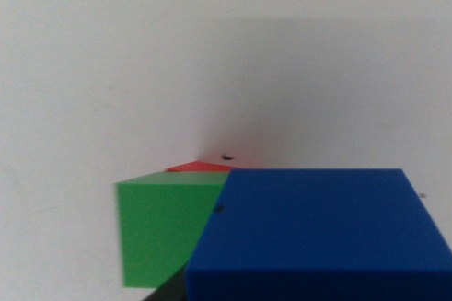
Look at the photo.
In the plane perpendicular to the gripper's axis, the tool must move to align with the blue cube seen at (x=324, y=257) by 0.000 m right and 0.028 m up.
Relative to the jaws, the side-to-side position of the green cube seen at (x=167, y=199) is 0.059 m left.
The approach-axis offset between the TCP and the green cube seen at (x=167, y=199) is 0.060 m.
